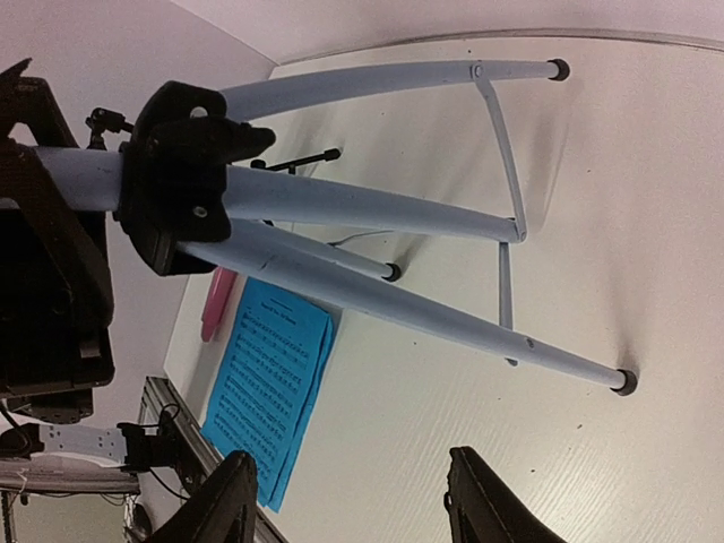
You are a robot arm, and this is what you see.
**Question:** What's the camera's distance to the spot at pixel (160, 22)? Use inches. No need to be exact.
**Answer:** about 22 in

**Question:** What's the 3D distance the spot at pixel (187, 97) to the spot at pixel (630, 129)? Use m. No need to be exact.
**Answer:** about 0.36 m

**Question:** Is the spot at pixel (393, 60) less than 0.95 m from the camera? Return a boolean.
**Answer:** true

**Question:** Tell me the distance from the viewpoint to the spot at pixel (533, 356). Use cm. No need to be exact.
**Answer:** about 17 cm

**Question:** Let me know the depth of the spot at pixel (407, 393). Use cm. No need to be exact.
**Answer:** about 38 cm

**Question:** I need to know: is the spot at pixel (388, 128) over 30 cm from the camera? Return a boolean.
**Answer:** true

